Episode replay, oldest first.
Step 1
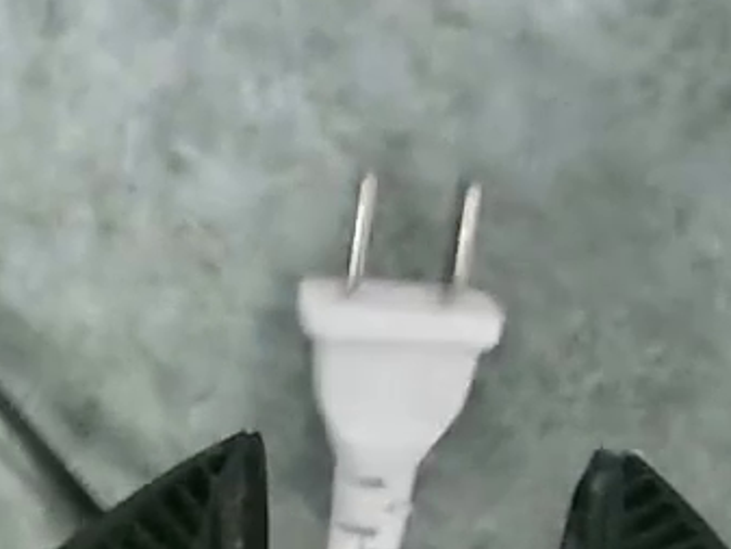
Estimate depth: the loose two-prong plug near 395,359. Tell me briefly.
About 12.7 cm.

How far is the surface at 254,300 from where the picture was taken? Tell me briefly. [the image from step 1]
12.7 cm.

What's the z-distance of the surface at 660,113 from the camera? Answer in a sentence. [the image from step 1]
The surface at 660,113 sits about 12.6 cm away.

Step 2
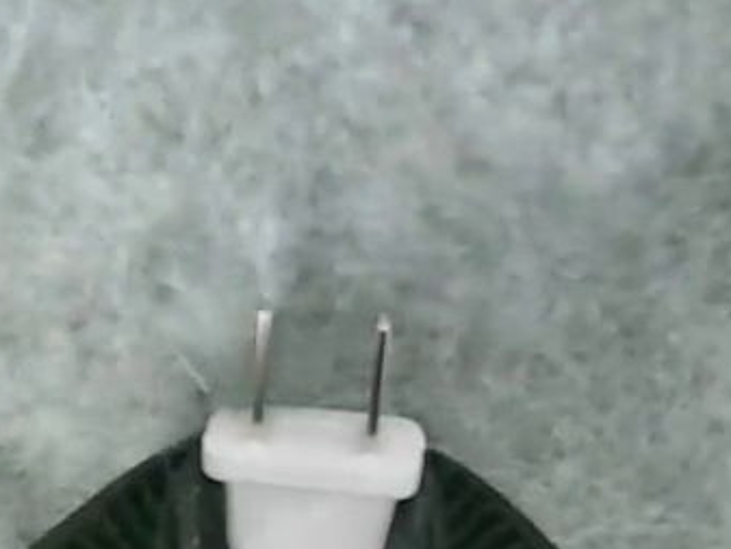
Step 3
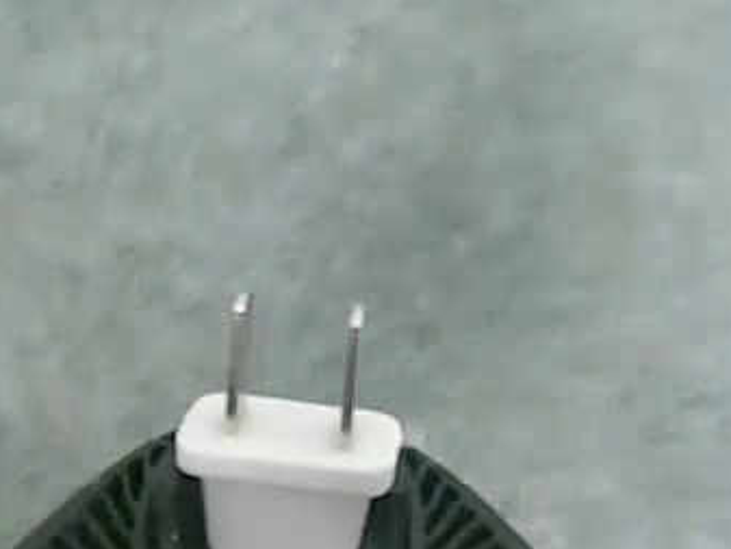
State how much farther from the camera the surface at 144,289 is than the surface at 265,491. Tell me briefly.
Around 16.3 cm, I think.

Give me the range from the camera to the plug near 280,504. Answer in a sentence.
The plug near 280,504 sits about 12.1 cm away.

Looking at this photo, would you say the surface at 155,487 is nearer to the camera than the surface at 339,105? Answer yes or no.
Yes

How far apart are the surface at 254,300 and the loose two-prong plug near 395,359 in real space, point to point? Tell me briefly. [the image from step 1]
2.0 cm

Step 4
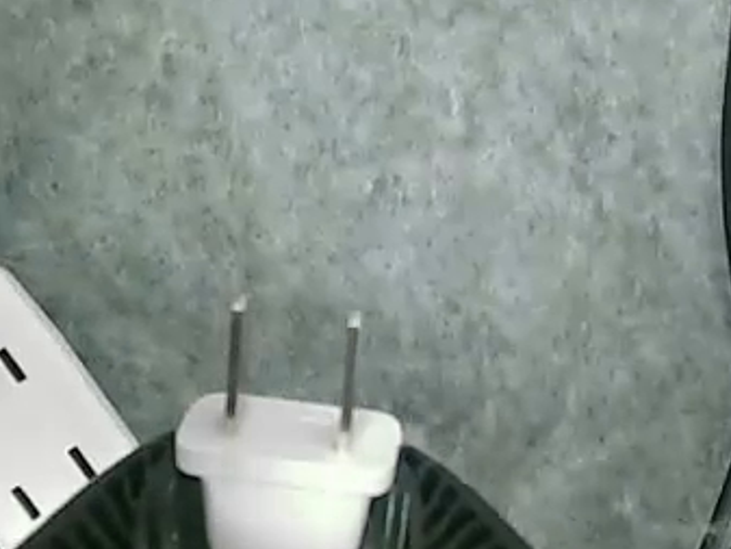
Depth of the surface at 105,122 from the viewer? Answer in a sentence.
That's 19.2 cm.

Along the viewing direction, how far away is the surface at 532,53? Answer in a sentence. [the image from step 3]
I'd estimate 33.8 cm.

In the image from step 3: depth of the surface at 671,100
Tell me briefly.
Roughly 36.5 cm.

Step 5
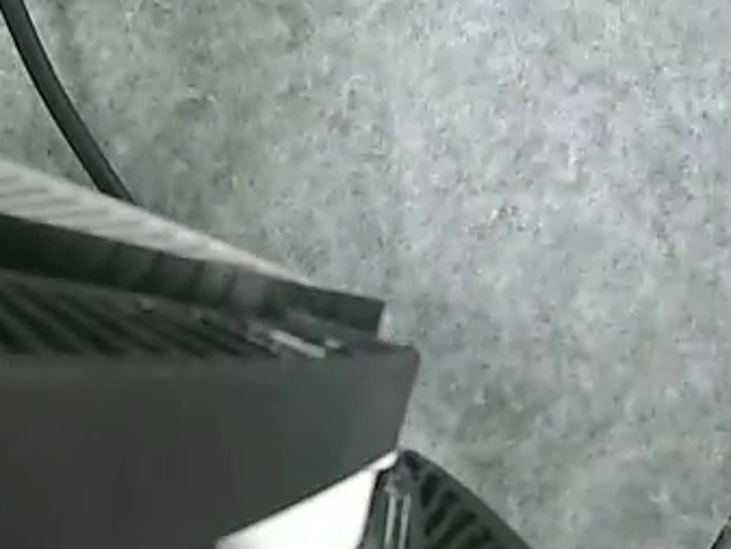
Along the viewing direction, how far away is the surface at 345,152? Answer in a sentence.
It's roughly 24.9 cm from the lens.

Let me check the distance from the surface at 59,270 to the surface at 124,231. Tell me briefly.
~0.8 cm

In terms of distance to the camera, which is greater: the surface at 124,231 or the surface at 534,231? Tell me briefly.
Looks like the surface at 534,231.

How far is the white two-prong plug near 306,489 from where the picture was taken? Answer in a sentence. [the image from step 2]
It's about 11.7 cm away.

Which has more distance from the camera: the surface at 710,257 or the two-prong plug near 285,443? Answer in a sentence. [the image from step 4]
The surface at 710,257 is farther.

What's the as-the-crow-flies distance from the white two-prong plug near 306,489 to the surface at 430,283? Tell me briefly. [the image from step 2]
Best guess: 3.0 cm.

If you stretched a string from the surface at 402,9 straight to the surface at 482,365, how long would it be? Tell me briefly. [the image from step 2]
Just about 4.6 cm.

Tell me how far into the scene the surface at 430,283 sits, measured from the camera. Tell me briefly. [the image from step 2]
Close to 12.2 cm.

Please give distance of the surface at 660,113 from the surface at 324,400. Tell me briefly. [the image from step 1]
5.7 cm or so.

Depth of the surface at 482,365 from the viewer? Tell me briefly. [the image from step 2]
Maybe 12.7 cm.

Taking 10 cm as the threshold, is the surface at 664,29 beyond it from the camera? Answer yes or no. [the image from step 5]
Yes

